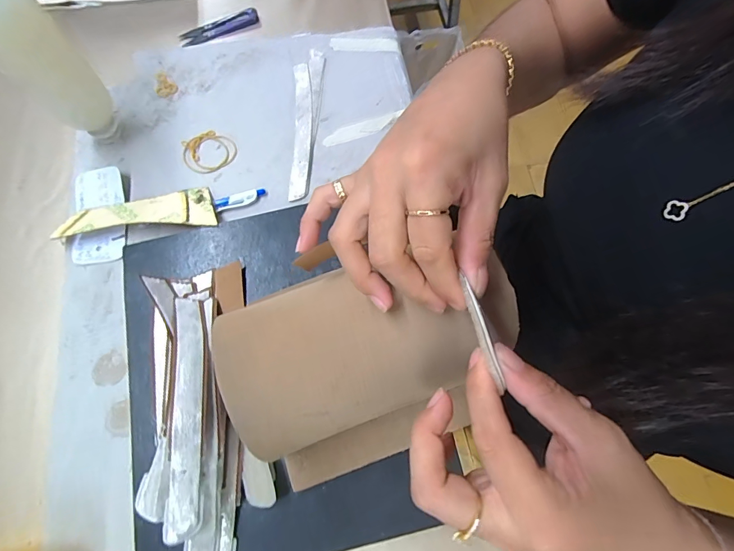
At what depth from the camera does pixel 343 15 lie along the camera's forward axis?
499mm

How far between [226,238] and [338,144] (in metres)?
0.167

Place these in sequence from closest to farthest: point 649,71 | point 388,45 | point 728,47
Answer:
point 728,47, point 649,71, point 388,45

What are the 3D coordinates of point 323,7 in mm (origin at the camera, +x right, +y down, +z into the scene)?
(-57, -355, 499)

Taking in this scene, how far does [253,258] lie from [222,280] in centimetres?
3.5

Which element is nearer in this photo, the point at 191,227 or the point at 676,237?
the point at 676,237

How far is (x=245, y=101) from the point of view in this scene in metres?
0.448

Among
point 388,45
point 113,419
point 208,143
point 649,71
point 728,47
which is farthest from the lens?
point 388,45

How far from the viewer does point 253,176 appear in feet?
1.370

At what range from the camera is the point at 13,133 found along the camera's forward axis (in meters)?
0.419

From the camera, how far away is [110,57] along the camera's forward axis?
1.556 feet

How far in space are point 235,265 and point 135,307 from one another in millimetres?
100

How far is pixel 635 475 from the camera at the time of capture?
0.161 m

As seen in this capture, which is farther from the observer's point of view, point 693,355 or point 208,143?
point 208,143

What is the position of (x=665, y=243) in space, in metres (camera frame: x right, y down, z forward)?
(0.145, -0.016, 0.184)

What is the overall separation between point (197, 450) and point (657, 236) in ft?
1.016

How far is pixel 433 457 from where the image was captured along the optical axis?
16.9cm

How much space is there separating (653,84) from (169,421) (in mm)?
361

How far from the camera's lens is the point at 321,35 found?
477 millimetres

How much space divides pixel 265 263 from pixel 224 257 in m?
0.040

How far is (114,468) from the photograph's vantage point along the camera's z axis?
1.085 feet

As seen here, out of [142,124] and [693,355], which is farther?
[142,124]

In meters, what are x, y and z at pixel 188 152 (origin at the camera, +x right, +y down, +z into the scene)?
(-0.198, -0.137, 0.420)
